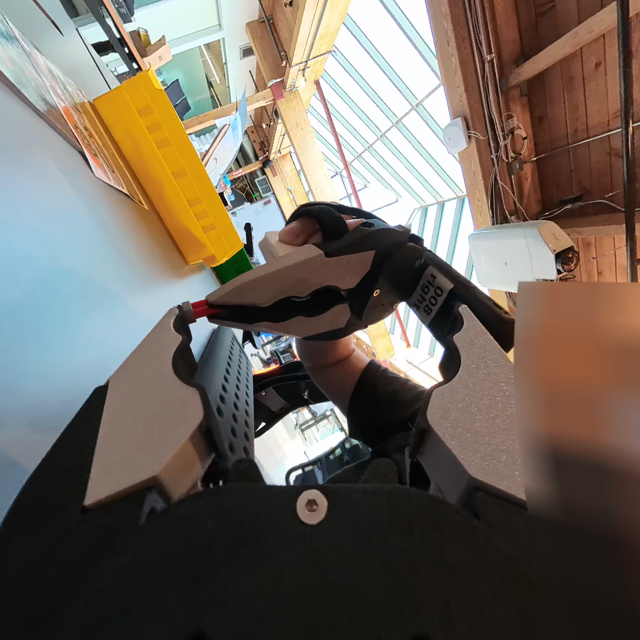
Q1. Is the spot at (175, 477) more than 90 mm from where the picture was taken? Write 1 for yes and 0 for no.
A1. 0

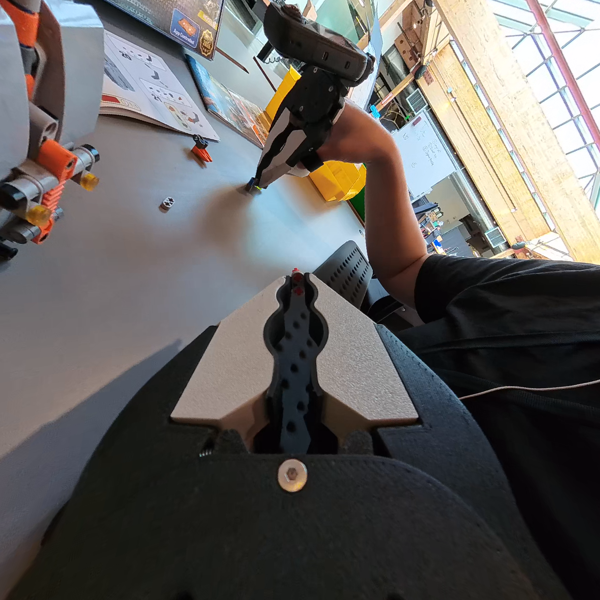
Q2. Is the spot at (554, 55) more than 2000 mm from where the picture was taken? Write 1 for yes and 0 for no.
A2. 1

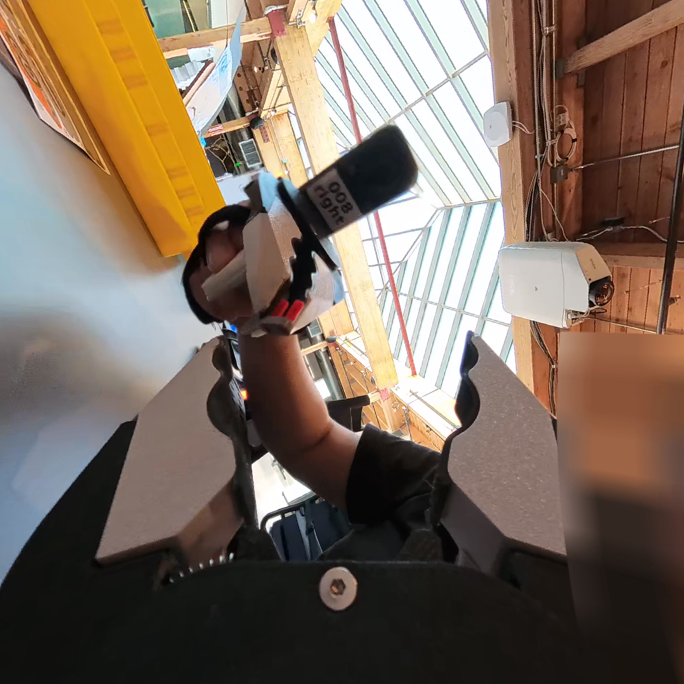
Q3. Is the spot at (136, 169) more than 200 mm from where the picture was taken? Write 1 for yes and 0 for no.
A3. 1

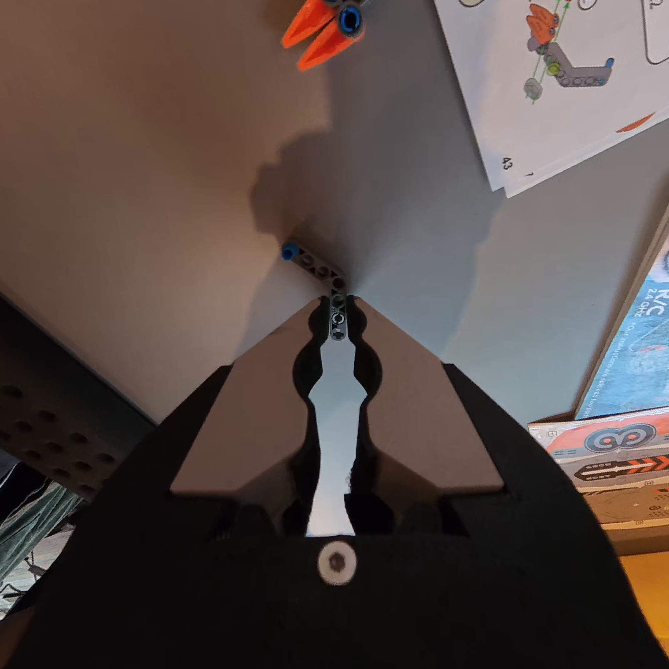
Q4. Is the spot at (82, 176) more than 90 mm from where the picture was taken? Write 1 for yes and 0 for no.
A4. 1

